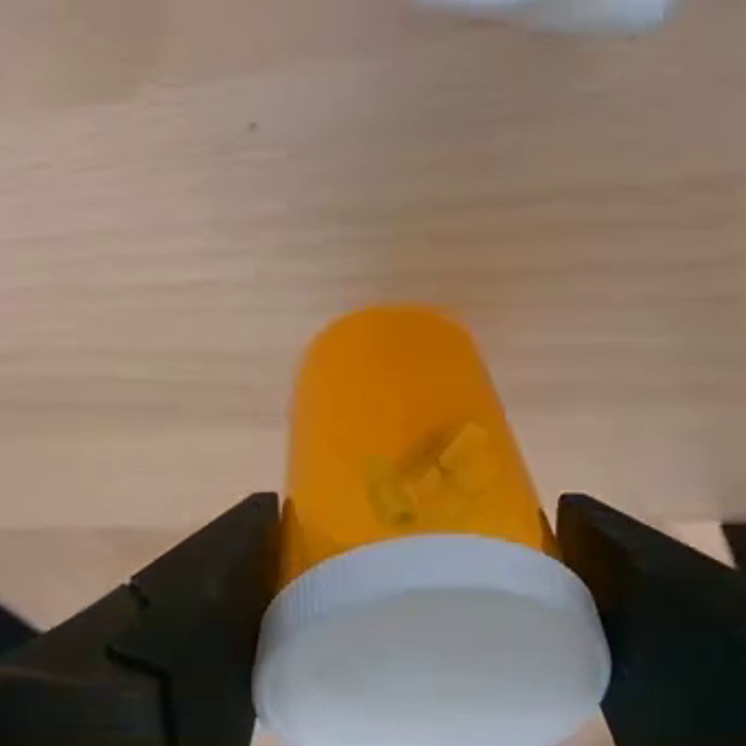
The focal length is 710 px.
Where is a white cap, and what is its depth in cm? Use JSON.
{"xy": [432, 670], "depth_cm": 8.3}
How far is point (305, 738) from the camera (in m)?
0.088
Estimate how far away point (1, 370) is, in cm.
19.7
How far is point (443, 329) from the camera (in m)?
0.133
